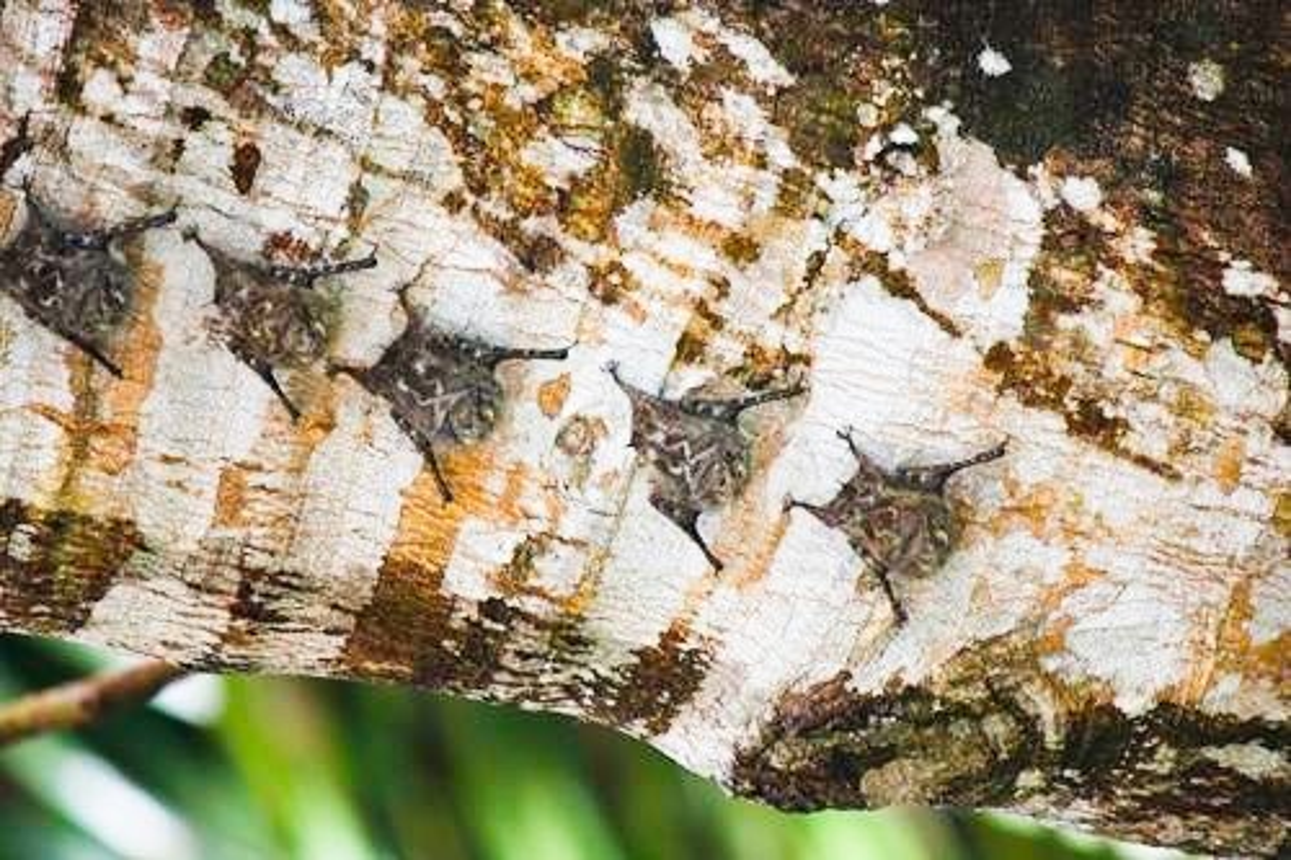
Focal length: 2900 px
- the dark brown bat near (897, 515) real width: 2.1 inches
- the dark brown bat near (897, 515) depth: 30.7 inches
